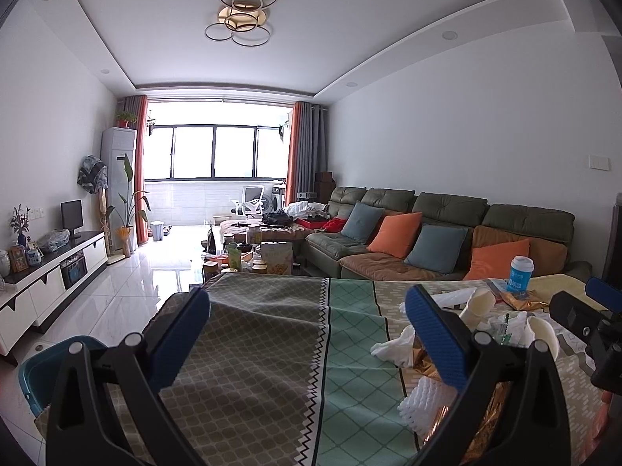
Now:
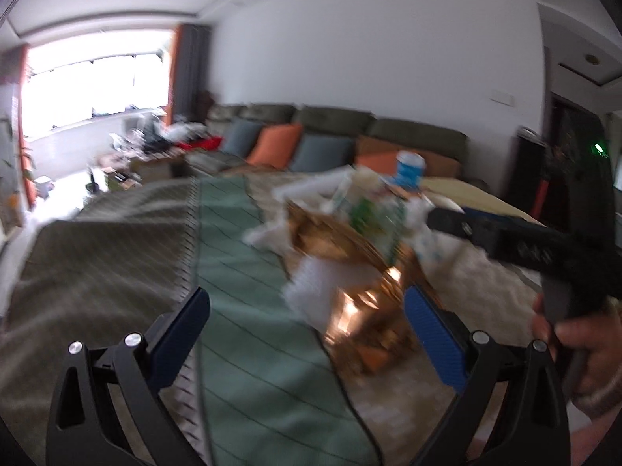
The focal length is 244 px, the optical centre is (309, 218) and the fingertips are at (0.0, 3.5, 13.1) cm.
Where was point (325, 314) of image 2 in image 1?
[428, 425]
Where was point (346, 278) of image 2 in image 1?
[453, 399]
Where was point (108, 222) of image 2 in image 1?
[243, 309]
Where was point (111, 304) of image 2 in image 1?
[246, 387]
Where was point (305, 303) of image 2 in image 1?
[414, 414]
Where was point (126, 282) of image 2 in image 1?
[260, 370]
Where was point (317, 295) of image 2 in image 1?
[426, 410]
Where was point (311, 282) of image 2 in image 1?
[420, 399]
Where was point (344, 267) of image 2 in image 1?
[453, 391]
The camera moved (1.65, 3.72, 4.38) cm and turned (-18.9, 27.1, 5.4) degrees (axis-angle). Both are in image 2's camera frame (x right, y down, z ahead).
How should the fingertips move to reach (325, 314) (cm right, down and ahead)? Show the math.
Same point in image 1: (428, 425)
Lens distortion: too large to triangulate
Estimated depth ~ 15.4 cm
Right of the camera ~ 1.1 cm
Down from the camera ~ 6.5 cm
From the fingertips = (right, down, depth) - fingertips = (1.1, 6.5, 15.4) - (0.0, 3.5, 13.1) = (1.1, 3.0, 2.3) cm
Between the fingers? no
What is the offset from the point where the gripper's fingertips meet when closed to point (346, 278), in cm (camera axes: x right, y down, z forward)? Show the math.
Same point in image 1: (453, 399)
Lens distortion: too large to triangulate
Estimated depth ~ 16.0 cm
Right of the camera ~ 2.5 cm
Down from the camera ~ 4.1 cm
From the fingertips = (right, down, depth) - fingertips = (2.5, 4.1, 16.0) - (0.0, 3.5, 13.1) = (2.5, 0.6, 2.9) cm
Between the fingers? no
